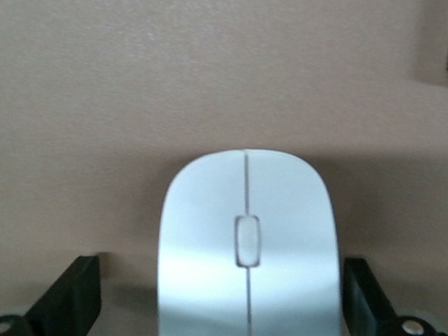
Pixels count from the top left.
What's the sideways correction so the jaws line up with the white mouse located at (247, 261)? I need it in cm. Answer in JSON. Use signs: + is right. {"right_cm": 1.0}
